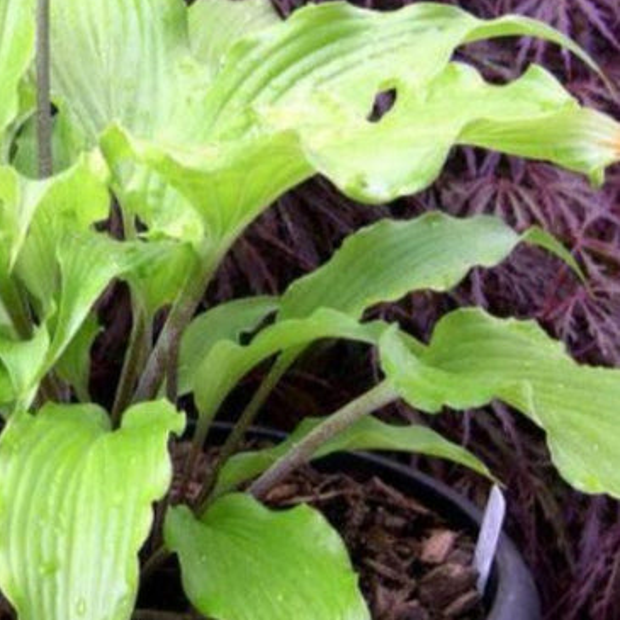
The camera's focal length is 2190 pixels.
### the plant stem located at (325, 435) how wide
0.009 m

